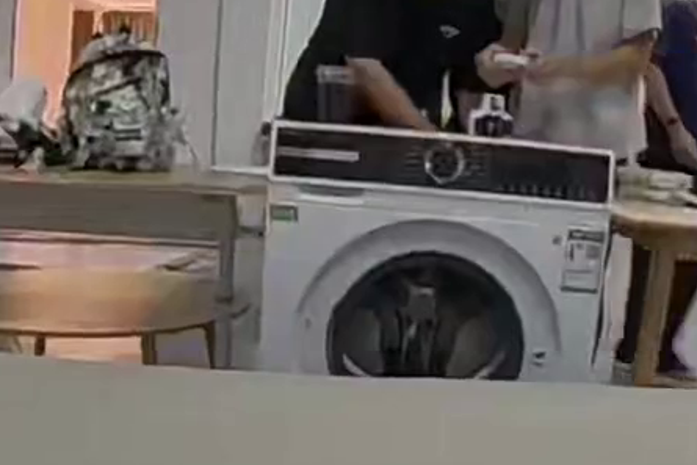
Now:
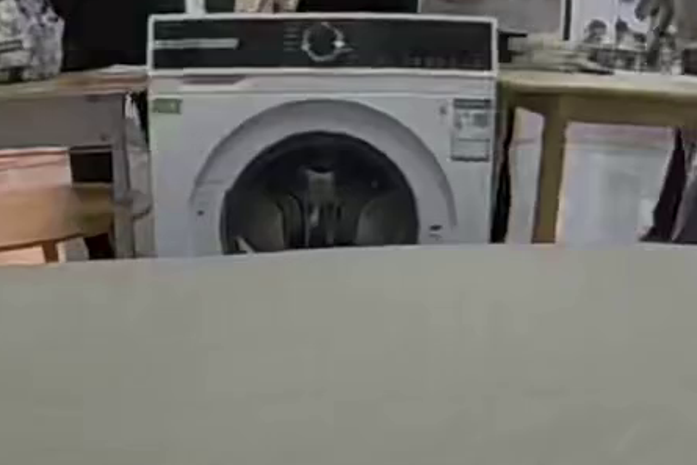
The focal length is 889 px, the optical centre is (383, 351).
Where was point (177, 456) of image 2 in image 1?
out of view
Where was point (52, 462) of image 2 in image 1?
out of view
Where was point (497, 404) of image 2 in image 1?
out of view
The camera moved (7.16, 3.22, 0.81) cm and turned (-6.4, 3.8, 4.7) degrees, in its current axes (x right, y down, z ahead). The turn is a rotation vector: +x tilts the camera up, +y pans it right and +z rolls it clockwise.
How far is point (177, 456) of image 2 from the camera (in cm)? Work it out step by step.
Same point in image 1: out of view, so can't triangulate
Depth by eye ~ 52.8 cm
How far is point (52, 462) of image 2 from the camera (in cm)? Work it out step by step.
Same point in image 1: out of view, so can't triangulate
Depth by eye ~ 51.6 cm
